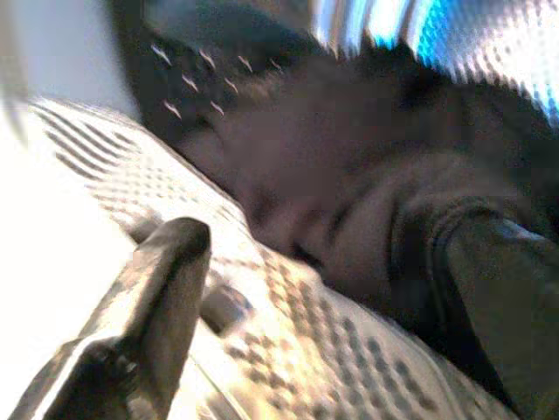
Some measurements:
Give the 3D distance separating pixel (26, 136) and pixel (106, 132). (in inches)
1.5 inches
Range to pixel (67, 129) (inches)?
7.4 inches
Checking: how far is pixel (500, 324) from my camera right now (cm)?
7.5 centimetres
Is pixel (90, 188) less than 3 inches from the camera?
no
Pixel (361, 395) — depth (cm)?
10.9 centimetres
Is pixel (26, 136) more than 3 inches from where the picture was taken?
yes
